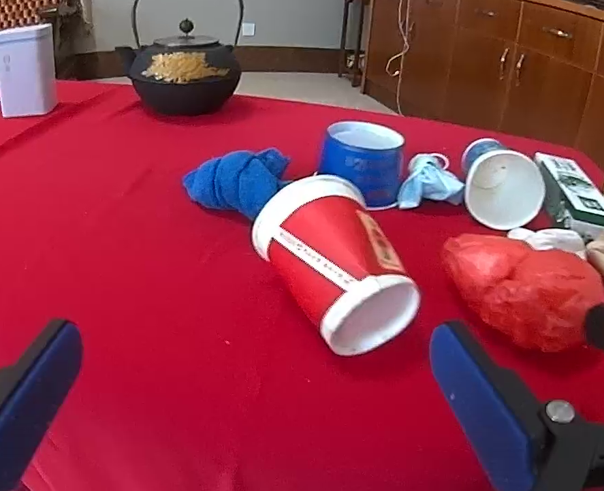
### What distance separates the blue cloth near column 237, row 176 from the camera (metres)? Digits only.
0.29

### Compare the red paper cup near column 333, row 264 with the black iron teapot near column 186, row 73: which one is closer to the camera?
red paper cup

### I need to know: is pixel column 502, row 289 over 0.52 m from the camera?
No

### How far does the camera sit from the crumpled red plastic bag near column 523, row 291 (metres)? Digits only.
0.21

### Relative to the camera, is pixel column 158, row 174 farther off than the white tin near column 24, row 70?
No

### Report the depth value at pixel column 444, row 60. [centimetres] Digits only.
170

